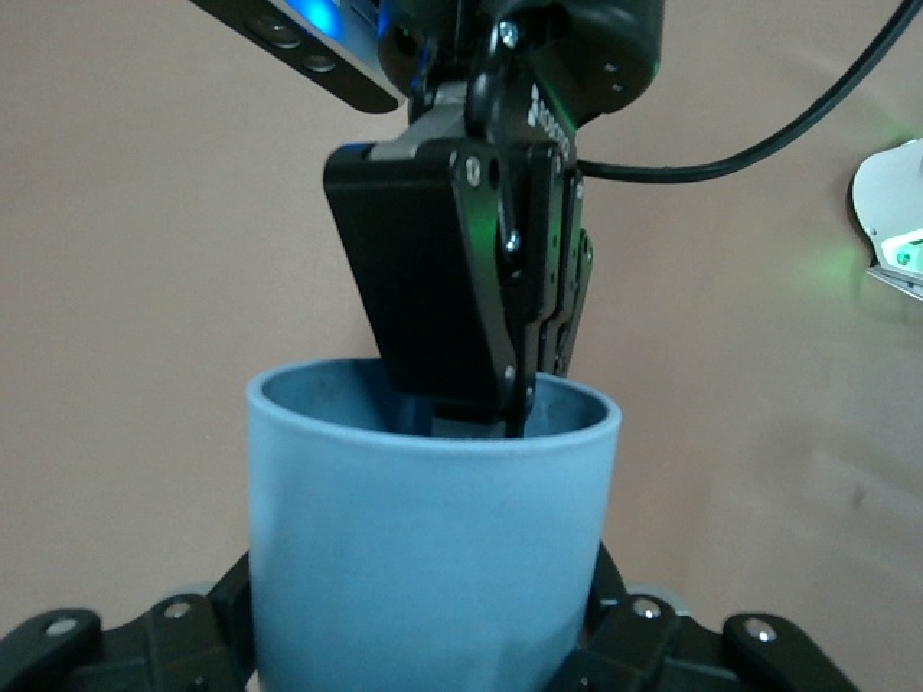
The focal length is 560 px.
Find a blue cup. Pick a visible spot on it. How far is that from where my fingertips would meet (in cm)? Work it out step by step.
Where the fingertips would meet: pixel (430, 563), depth ≈ 16.4 cm
Blue cup: pixel (421, 562), depth ≈ 8.8 cm
Ahead = object depth - fingertip depth = 8.8 - 16.4 = -7.6 cm
Right of the fingertips ≈ 0.3 cm
Down from the fingertips ≈ -2.9 cm
Straight-line distance = sqrt(ahead^2 + right^2 + down^2) = sqrt((-7.6)^2 + 0.3^2 + (-2.9)^2) = 8.1 cm
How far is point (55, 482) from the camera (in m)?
0.466
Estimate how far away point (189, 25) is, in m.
0.554
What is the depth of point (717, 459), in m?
0.605
